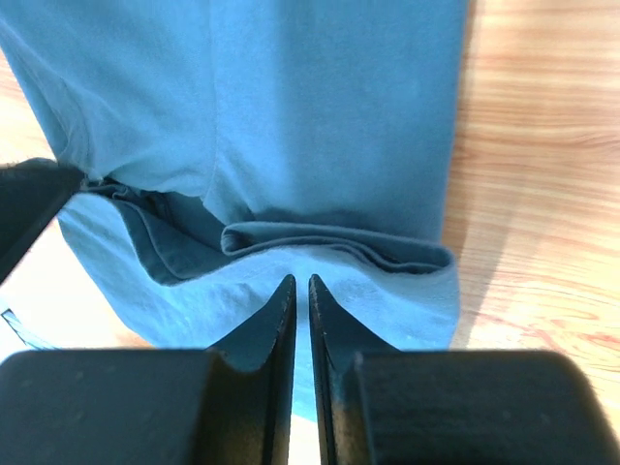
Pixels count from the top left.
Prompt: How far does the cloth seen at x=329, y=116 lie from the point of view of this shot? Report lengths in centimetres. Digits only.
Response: 13.4

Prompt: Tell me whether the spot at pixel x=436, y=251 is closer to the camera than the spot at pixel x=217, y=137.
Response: Yes

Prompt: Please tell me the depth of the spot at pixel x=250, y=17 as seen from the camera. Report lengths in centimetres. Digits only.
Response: 12.5

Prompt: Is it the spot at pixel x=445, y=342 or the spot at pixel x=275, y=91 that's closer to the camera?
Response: spot at pixel x=275, y=91

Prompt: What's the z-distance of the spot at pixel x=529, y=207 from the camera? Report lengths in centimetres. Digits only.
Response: 13.3

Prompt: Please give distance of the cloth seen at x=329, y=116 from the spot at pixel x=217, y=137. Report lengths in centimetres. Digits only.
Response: 5.4

